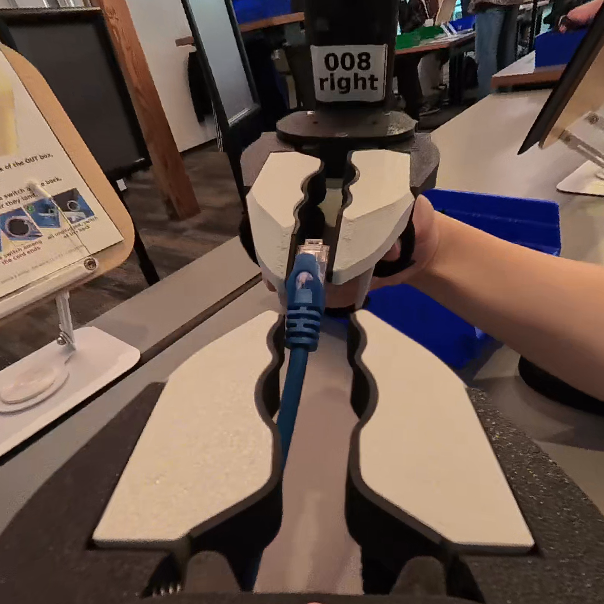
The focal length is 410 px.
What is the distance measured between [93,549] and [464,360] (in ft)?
1.260

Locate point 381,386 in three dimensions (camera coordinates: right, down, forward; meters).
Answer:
(0.019, 0.020, 0.093)

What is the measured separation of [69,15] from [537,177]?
0.994m

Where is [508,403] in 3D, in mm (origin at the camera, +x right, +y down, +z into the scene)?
(188, 94, 359)

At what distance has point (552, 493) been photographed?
66 millimetres

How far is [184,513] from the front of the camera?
0.211 feet

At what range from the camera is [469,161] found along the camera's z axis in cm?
106.6

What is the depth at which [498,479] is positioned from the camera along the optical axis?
6.9 centimetres

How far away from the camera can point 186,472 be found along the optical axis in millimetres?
72

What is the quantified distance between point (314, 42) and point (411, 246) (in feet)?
0.384

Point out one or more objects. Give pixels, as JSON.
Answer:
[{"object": "blue cord", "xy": [292, 387]}]

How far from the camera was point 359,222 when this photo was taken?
14.7cm

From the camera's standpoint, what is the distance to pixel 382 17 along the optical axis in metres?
0.208

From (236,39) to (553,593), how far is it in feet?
4.087

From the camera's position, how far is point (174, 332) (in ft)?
1.870
